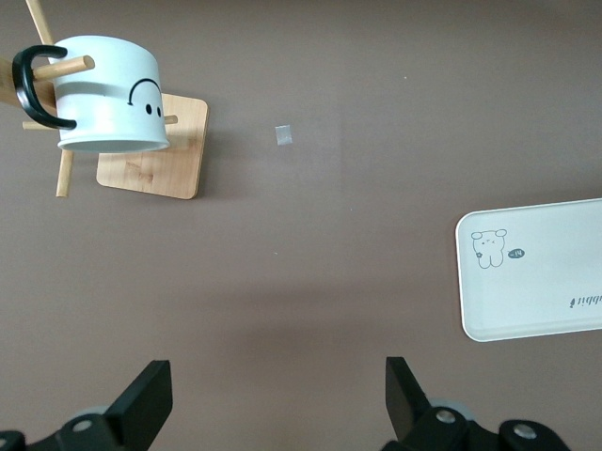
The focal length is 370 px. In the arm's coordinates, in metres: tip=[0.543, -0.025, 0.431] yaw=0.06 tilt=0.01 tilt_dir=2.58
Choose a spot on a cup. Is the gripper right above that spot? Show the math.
Cup: pixel (109, 105)
Spot straight below the gripper: (299, 245)
Offset right in the image ~ -0.148 m
Offset up in the image ~ 0.155 m
Image right, in the arm's axes = (cos(yaw), sin(yaw)) = (cos(0.06), sin(0.06)) = (0.998, 0.060)
Image up, in the arm's axes = (-sin(yaw), cos(yaw)) = (-0.060, 0.998)
Move = offset right * image right + offset up * image up = -0.148 * (0.998, 0.060) + 0.155 * (-0.060, 0.998) = (-0.157, 0.146) m
Target = tip + move = (0.543, -0.025) + (-0.157, 0.146) = (0.386, 0.121) m
Length of the move = sqrt((-0.157)**2 + 0.146**2) = 0.214 m
Lined up (within 0.02 m)? 0.214 >= 0.02, so no
